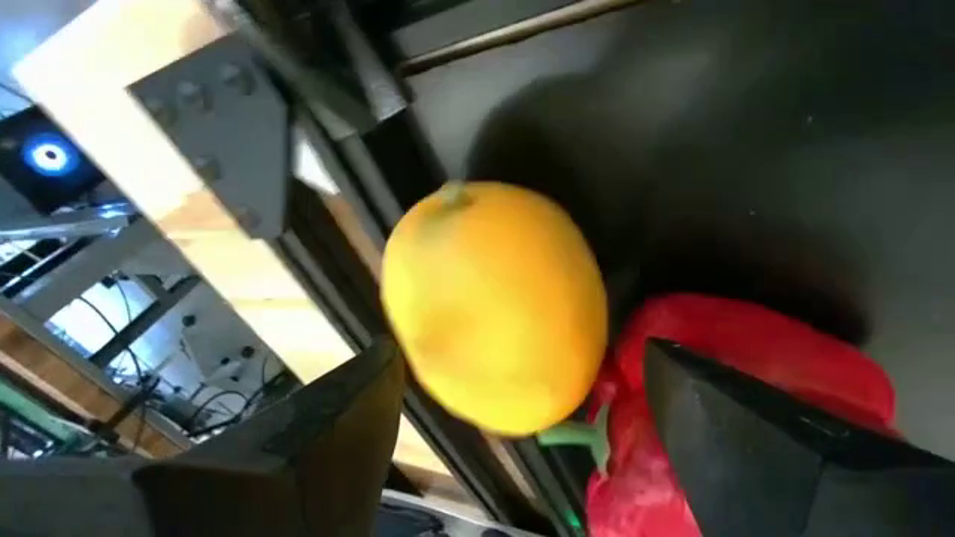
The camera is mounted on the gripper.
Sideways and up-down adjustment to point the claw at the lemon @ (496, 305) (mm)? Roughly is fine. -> left by 7 millimetres, up by 12 millimetres
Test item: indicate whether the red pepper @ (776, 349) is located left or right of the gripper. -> right
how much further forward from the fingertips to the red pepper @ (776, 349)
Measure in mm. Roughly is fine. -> 8 millimetres
